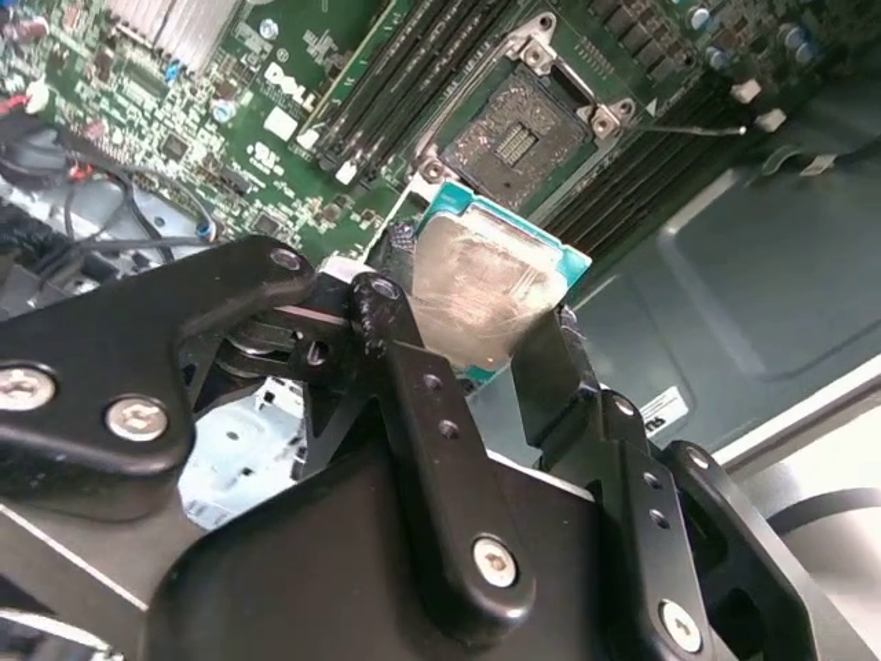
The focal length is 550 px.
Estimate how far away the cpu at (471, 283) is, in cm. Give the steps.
True span ≈ 3.8 cm
Opposite edges: (414, 250), (534, 320)
Span in pixels = sqrt((534 - 414)^2 + (320 - 250)^2) = 139 px
Distance = focal length * true span / span in pixels = 550 * 3.8 / 139 = 15.0 cm
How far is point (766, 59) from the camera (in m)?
0.25
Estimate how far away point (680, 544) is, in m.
0.08
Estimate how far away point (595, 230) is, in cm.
29.7
